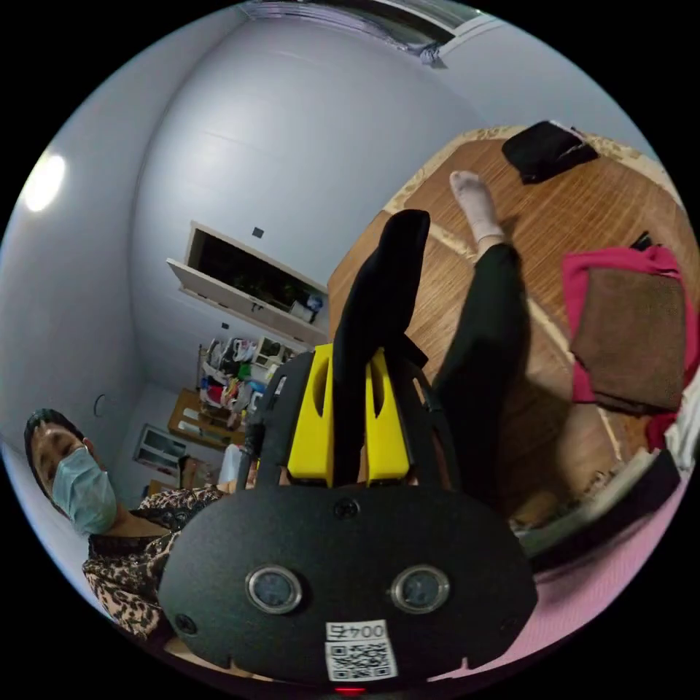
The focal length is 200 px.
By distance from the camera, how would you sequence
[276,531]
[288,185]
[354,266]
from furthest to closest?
[288,185] > [354,266] > [276,531]

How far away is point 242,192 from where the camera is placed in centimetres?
181.3

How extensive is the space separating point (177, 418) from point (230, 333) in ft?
8.963

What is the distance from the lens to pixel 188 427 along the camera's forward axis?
144.27 inches

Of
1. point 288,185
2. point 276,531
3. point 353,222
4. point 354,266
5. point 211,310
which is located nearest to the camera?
point 276,531

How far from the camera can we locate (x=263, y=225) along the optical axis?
7.207 ft

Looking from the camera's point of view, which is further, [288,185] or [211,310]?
[211,310]

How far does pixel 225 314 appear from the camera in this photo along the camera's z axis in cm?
292.1

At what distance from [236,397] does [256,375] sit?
49.8cm

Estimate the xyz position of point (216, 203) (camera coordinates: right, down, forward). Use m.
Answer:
(-1.757, -1.939, 1.831)

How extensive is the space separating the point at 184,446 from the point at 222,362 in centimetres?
280.1

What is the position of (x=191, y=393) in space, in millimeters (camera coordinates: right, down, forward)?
(-4019, 941, 4085)

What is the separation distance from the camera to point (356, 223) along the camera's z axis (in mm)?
2301

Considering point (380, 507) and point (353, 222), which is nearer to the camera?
point (380, 507)

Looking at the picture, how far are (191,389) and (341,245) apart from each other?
4.861 metres

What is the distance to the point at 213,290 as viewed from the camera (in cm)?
227.0

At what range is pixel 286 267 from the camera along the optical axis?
8.742 feet

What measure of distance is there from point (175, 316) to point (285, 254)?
7.758ft

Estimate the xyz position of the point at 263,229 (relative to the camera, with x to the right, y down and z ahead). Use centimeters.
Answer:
(-117.3, -164.6, 223.1)

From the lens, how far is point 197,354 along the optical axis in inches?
136.26

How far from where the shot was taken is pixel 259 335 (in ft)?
10.808

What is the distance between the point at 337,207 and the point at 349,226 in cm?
29.1
